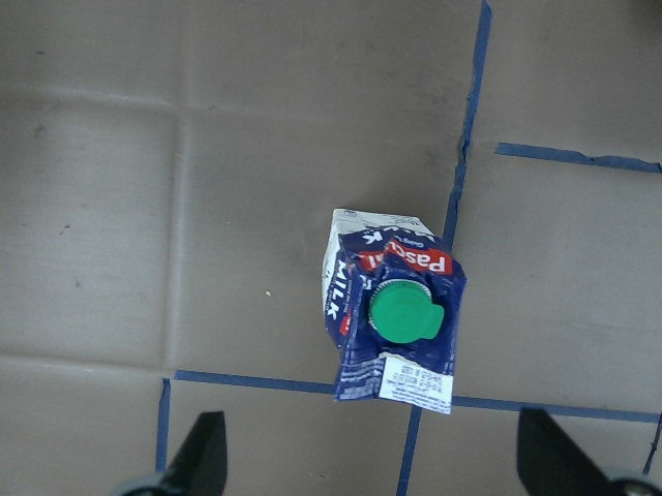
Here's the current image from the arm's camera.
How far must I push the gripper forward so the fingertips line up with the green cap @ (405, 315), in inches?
3.2 inches forward.
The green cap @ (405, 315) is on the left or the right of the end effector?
Right, no doubt.
